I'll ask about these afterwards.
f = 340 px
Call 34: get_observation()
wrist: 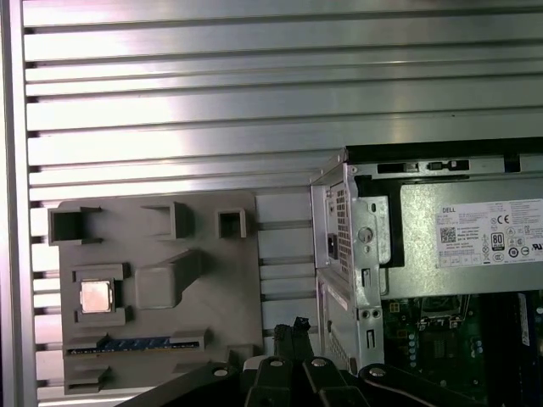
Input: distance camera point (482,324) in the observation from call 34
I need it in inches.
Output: Around 14.3 inches.
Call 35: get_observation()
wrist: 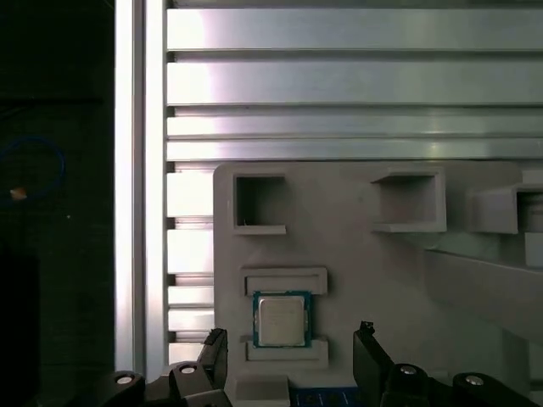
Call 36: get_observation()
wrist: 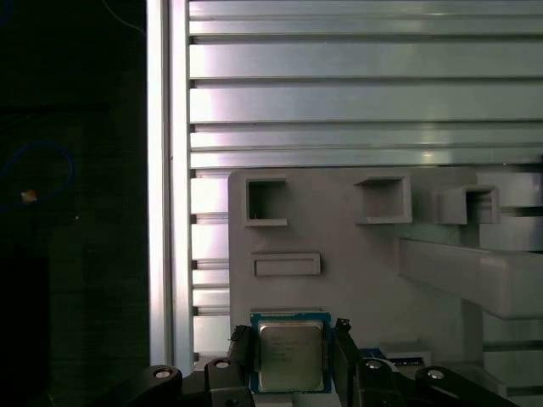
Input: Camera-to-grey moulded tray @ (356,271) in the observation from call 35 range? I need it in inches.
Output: Around 9.1 inches.
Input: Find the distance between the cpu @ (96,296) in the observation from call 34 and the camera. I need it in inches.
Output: Around 14.0 inches.
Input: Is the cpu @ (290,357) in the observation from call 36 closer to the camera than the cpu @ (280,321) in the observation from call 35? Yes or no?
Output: Yes.
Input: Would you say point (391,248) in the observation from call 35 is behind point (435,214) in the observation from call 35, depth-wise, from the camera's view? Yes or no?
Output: Yes.
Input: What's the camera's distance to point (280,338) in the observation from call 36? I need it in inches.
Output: Around 5.9 inches.
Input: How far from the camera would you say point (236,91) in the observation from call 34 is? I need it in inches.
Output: Around 15.2 inches.
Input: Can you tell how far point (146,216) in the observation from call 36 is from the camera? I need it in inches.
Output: Around 44.7 inches.
